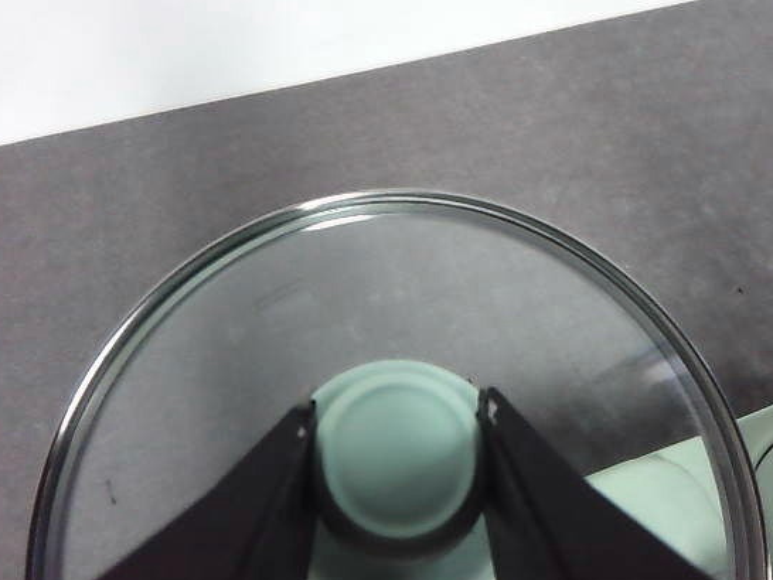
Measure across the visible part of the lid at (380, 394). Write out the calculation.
Actual span ≈ 15.0 cm
Edges: (74, 397), (718, 392)
Apparent span = √((718 - 74)² + (397 - 392)²) = 644 px
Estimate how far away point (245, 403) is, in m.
0.366
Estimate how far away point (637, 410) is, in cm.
39.6
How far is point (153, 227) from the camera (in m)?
0.473
